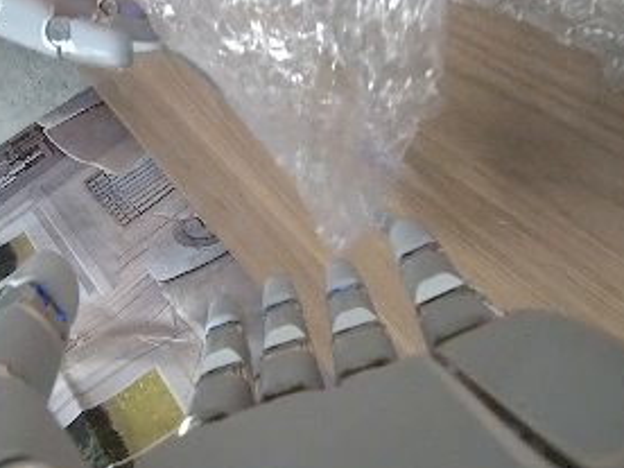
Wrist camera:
Report the point-to-point distance between pixel x=195, y=353 and pixel x=175, y=417. Measure in cm. Answer: 7.6 centimetres or so.
Report the point-to-point distance between pixel x=561, y=168 and pixel x=222, y=222. Measure in cm. Answer: 44.6 centimetres or so.
Report the point-to-point distance between pixel x=568, y=14 and pixel x=550, y=299. Measure in cm. Answer: 11.5 centimetres or so.
How far from the camera would you say pixel x=550, y=299 is? Measure in cm. Answer: Close to 25.1 centimetres.
how far away is pixel x=222, y=222 from the camera in this shot
Measure in cm. Answer: The depth is 61.1 centimetres.
Compare pixel x=561, y=168 with pixel x=265, y=213: which one is closer to the camera? Answer: Pixel x=561, y=168 sits closer.
9 centimetres — is pixel x=568, y=14 closer than that to the camera? Answer: no
